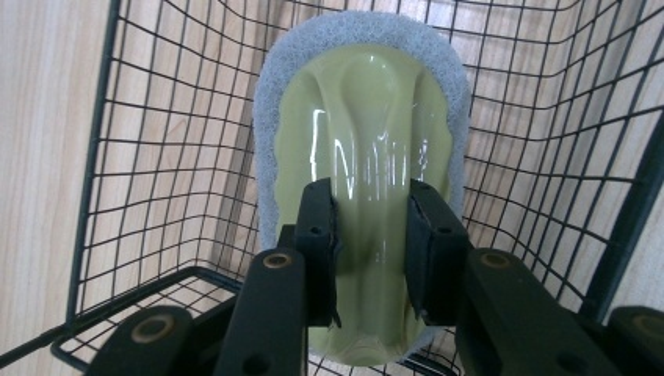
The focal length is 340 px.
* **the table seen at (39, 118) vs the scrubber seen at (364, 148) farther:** the table
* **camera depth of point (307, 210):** 3.3 inches
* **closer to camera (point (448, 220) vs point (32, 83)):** point (448, 220)
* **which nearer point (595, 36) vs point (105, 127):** point (595, 36)
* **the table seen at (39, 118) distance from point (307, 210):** 9.6 inches
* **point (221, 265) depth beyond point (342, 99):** 4.0 inches
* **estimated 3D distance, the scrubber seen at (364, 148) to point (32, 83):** 10.1 inches
